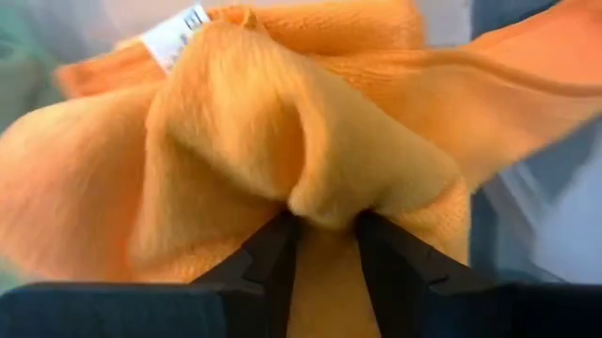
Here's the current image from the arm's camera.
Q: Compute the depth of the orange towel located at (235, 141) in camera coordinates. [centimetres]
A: 8.6 cm.
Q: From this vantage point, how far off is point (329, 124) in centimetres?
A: 8.4 cm.
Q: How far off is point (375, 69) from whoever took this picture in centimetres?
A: 11.5 cm.
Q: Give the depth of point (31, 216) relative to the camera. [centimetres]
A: 8.6 cm.
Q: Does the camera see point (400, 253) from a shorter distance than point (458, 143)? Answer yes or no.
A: Yes.
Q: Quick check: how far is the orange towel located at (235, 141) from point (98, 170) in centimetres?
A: 4.2 cm.
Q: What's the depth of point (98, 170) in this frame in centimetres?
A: 8.9 cm.
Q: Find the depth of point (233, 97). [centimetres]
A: 8.7 cm.
